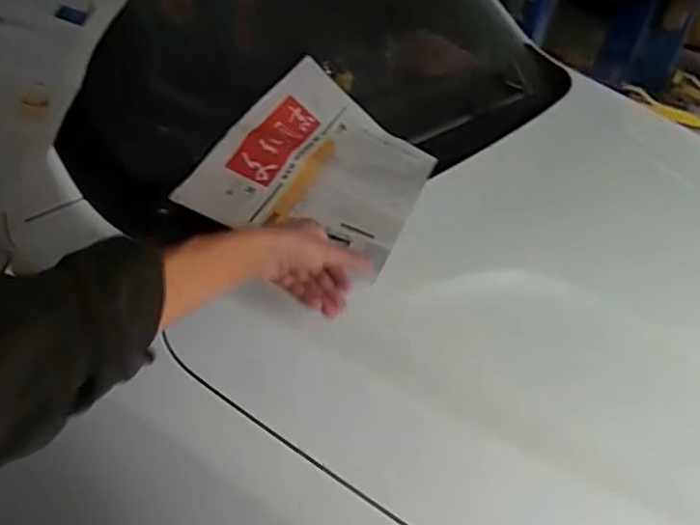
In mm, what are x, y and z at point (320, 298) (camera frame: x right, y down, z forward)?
(-31, 37, 634)

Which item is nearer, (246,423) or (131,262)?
(131,262)

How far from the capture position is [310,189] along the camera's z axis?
0.81 m

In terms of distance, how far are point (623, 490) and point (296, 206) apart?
0.48m

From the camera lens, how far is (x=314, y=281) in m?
0.63

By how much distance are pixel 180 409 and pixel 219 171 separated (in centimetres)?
31.8

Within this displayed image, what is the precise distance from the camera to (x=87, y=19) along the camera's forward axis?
678 mm

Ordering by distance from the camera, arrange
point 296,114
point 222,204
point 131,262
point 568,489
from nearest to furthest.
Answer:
1. point 131,262
2. point 568,489
3. point 222,204
4. point 296,114

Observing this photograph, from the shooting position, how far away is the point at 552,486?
0.58 meters

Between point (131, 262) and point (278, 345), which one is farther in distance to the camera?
point (278, 345)

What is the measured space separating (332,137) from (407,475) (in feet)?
1.67

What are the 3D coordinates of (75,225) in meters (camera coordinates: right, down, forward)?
(-0.295, -0.040, 0.661)

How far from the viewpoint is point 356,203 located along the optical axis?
2.666ft

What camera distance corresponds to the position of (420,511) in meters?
0.60

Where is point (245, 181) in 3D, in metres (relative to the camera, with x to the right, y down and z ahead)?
(-0.133, -0.103, 0.785)

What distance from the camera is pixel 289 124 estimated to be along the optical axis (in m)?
0.87

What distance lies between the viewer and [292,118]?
0.88m

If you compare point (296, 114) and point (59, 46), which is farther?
point (296, 114)

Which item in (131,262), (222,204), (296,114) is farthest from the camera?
(296,114)

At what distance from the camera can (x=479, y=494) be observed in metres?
0.59

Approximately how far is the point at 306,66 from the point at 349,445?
1.812 feet

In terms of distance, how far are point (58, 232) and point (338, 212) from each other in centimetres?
32.9

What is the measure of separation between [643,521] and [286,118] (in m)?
0.65
